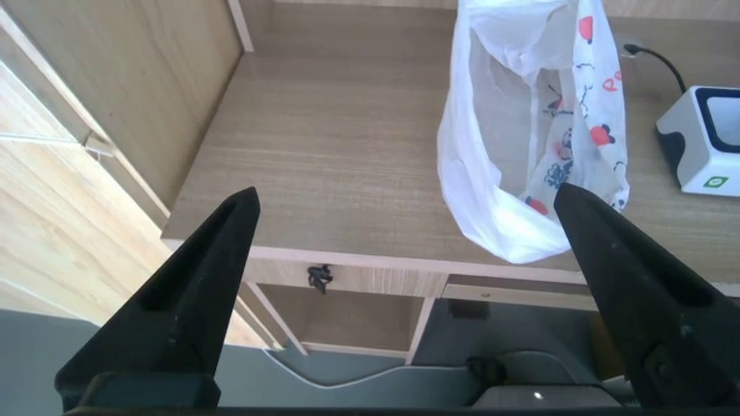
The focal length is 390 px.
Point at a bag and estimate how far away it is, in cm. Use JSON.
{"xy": [532, 127], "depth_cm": 47.5}
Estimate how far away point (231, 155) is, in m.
0.458
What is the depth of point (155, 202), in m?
0.426
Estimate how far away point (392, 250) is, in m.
0.387
